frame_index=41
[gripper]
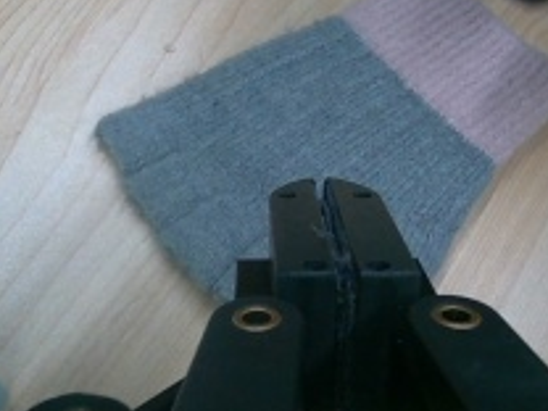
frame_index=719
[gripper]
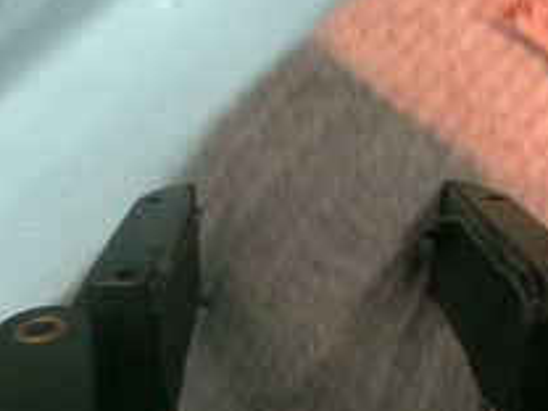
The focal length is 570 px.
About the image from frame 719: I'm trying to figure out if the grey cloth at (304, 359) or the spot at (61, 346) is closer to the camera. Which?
the spot at (61, 346)

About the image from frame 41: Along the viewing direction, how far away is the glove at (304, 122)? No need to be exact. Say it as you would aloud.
two hundred eleven millimetres

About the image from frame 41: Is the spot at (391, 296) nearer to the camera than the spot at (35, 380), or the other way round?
the spot at (391, 296)

